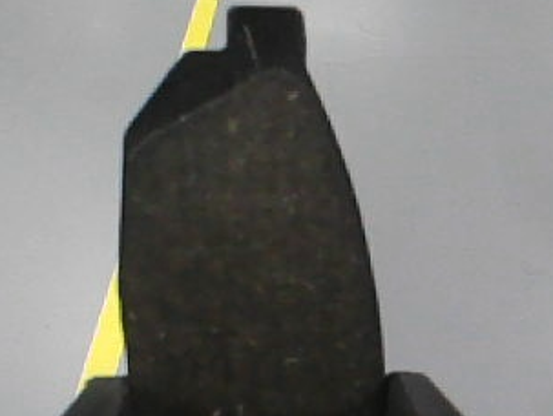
Is the distance from the camera to the surface at (462, 124) greater than the distance to the surface at (338, 269)? (Y/N)
Y

How far is the surface at (427, 364) from where the picture was taken? Answer in meters.
~1.33 m

is the surface at (26, 405) closer than 0.6 m to the camera
(Y/N)
N

Is the separation between the surface at (367, 270) and the camera under 0.085 m? (Y/N)
N

How much distance separates the camera from the surface at (135, 340)? Answer in meters.
~0.12 m

Depth to the surface at (117, 95), please. Answer in meters.
~1.85 m

